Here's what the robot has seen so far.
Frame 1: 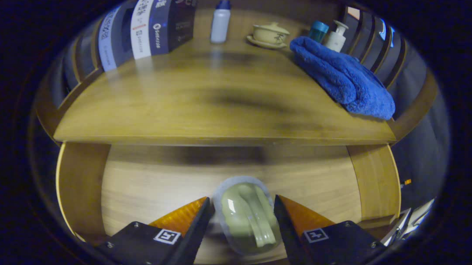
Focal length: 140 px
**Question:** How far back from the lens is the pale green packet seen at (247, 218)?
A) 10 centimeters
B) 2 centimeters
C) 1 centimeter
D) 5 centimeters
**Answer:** A) 10 centimeters

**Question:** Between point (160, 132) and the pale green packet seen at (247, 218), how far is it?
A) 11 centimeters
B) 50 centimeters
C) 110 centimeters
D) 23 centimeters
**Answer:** A) 11 centimeters

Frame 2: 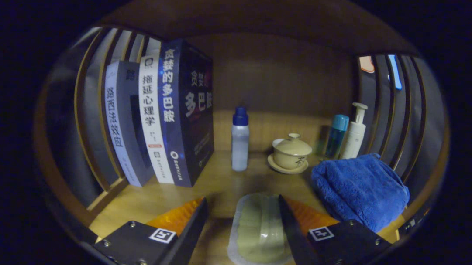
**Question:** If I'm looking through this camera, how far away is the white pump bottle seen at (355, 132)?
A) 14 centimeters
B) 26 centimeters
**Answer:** B) 26 centimeters

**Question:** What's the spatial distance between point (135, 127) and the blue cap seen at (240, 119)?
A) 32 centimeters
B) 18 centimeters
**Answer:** B) 18 centimeters

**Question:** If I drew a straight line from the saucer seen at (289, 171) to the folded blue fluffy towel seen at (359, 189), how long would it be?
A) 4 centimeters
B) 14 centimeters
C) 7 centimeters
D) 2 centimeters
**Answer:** B) 14 centimeters

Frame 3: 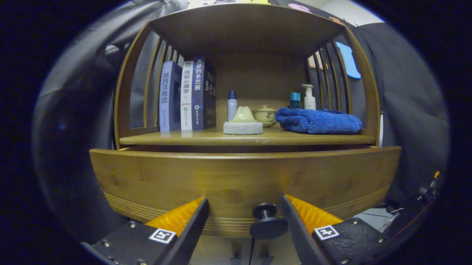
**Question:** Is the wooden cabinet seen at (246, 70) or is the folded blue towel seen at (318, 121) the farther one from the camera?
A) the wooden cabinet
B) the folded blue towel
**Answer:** A) the wooden cabinet

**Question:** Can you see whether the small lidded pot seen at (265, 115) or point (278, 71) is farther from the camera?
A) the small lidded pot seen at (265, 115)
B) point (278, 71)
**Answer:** B) point (278, 71)

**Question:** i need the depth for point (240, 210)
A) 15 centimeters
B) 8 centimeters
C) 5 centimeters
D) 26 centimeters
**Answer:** A) 15 centimeters

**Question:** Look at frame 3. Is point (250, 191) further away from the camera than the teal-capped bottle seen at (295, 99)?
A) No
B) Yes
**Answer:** A) No

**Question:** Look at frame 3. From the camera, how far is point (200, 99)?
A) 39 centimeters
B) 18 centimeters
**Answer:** A) 39 centimeters

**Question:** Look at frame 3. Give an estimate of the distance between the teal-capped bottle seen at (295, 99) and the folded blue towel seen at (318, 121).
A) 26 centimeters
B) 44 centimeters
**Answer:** A) 26 centimeters

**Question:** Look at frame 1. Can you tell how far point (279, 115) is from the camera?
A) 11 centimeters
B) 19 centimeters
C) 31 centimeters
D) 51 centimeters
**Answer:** A) 11 centimeters

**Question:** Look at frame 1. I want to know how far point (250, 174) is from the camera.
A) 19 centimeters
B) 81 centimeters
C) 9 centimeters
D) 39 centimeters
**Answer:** A) 19 centimeters

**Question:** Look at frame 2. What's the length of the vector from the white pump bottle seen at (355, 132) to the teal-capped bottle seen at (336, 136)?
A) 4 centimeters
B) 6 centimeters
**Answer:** B) 6 centimeters

